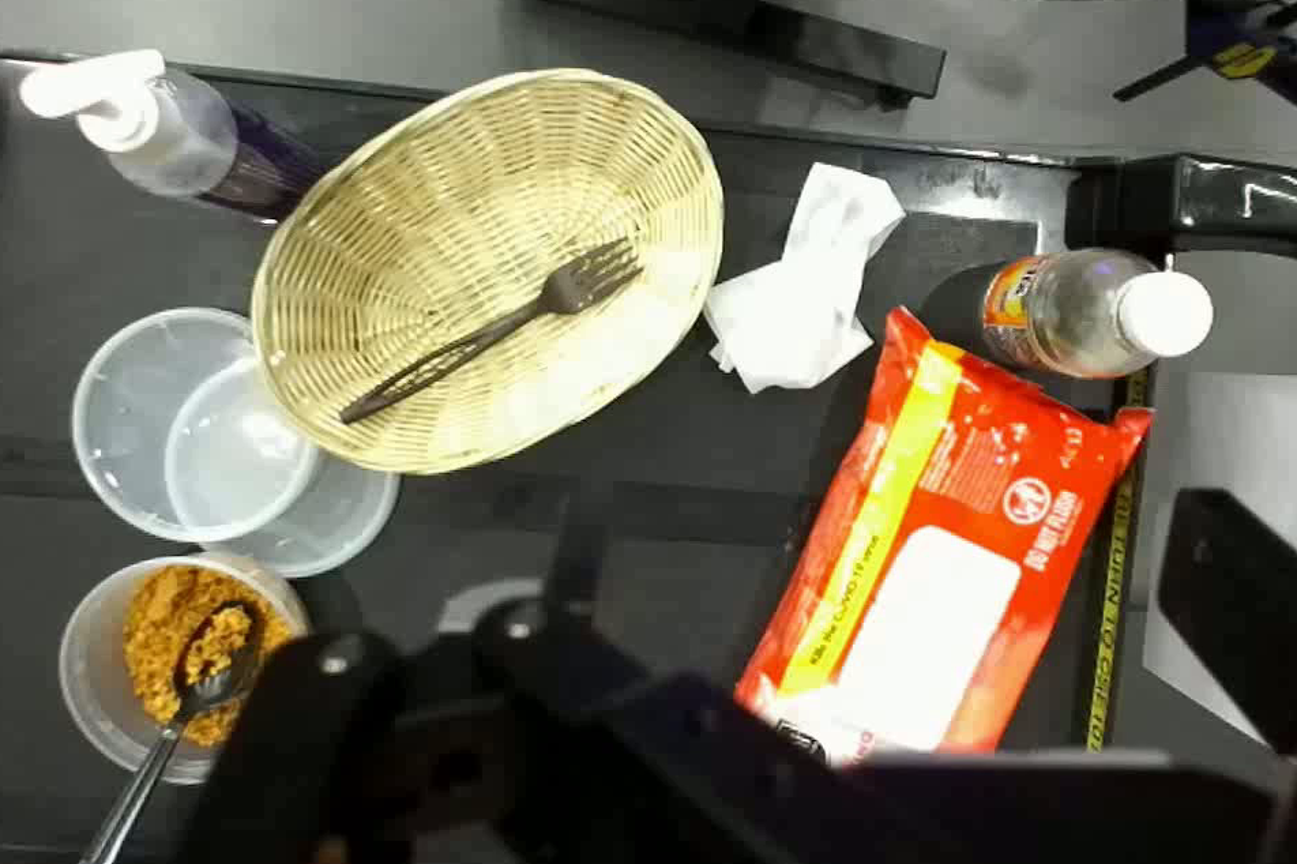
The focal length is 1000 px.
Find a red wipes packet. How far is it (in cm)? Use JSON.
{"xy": [908, 631], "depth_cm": 51.0}
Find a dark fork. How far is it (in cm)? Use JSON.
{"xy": [586, 281], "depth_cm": 52.2}
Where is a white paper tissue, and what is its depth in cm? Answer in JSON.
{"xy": [781, 315], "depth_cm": 52.0}
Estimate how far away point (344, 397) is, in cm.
49.4
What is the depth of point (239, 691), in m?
0.511
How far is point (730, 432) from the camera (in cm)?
54.7
